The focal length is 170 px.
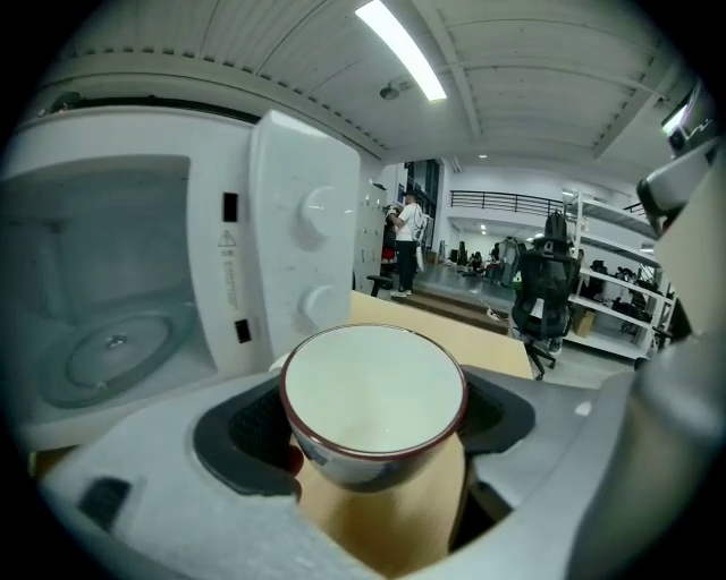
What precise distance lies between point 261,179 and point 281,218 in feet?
0.099

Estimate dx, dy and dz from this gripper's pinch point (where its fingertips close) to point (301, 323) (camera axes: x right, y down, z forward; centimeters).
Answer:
(-6.2, -2.4, 2.7)

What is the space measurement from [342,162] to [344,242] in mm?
73

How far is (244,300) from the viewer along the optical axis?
0.125 metres

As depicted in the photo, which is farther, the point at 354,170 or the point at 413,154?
the point at 413,154

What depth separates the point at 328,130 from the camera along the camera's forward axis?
6.592 feet

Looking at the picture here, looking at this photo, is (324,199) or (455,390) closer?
(455,390)

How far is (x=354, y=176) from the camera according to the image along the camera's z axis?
145 mm

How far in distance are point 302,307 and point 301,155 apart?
0.119m

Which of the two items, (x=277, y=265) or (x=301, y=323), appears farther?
(x=301, y=323)

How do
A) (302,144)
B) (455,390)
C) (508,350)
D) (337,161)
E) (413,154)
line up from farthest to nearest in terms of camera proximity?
1. (413,154)
2. (508,350)
3. (337,161)
4. (302,144)
5. (455,390)

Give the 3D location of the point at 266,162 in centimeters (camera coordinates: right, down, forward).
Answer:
(-6.8, -8.6, 9.1)

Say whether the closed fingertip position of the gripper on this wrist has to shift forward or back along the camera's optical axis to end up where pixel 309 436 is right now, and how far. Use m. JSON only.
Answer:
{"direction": "back", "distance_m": 0.051}

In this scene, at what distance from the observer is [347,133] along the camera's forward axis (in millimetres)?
2178

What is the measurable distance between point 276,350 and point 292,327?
0.077 ft

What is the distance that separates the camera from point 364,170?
2.773 metres

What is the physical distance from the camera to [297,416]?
0.066m

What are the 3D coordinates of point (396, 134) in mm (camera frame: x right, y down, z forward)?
(525, -2658, 2320)

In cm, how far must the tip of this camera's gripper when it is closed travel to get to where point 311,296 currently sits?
7.5

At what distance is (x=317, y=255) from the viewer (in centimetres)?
13.4

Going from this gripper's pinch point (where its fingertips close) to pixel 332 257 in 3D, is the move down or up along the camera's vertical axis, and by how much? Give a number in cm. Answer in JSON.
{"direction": "up", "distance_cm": 8.1}

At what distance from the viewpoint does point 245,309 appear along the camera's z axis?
0.419ft

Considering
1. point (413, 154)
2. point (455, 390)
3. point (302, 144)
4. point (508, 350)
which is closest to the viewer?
point (455, 390)

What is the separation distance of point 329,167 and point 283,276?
9.7 cm

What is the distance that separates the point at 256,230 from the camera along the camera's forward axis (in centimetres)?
10.1

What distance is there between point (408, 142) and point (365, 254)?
229.3 cm

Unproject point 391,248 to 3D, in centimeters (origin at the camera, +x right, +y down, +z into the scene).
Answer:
(52.3, -80.6, 334.8)
